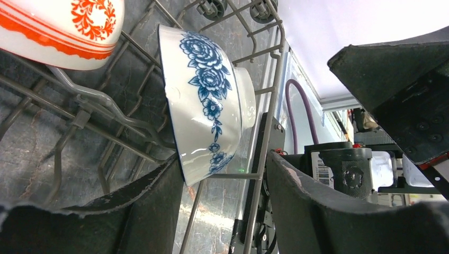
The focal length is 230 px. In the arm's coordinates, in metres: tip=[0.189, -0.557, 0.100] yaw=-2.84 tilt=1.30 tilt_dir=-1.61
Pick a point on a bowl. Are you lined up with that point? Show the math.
Bowl: at (209, 89)
Spot straight below the gripper: (225, 156)
Offset right in the image ≈ -0.031 m
Offset up in the image ≈ 0.033 m
Image right, in the arm's axes = (cos(yaw), sin(yaw)) = (cos(-2.84), sin(-2.84)) = (-0.955, -0.297)
Image up, in the arm's axes = (-sin(yaw), cos(yaw)) = (0.297, -0.955)
Move = offset right × image right + offset up × image up = -0.031 × (-0.955, -0.297) + 0.033 × (0.297, -0.955) = (0.039, -0.022) m
Goal = tip + move = (0.189, -0.557) + (0.039, -0.022) = (0.228, -0.579) m
Length of the move = √(0.039² + (-0.022)²) = 0.045 m
Lined up (within 0.02 m)? 0.045 ≥ 0.02, so no
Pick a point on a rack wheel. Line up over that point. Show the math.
Rack wheel: at (261, 13)
Spot straight below the gripper: (225, 156)
Offset right in the image ≈ 0.068 m
Offset up in the image ≈ 0.161 m
Image right, in the arm's axes = (cos(yaw), sin(yaw)) = (cos(-2.84), sin(-2.84)) = (-0.955, -0.297)
Image up, in the arm's axes = (-sin(yaw), cos(yaw)) = (0.297, -0.955)
Move = offset right × image right + offset up × image up = 0.068 × (-0.955, -0.297) + 0.161 × (0.297, -0.955) = (-0.017, -0.174) m
Goal = tip + move = (0.189, -0.557) + (-0.017, -0.174) = (0.172, -0.731) m
Length of the move = √((-0.017)² + (-0.174)²) = 0.175 m
Already lined up (within 0.02 m)? 0.175 ≥ 0.02, so no
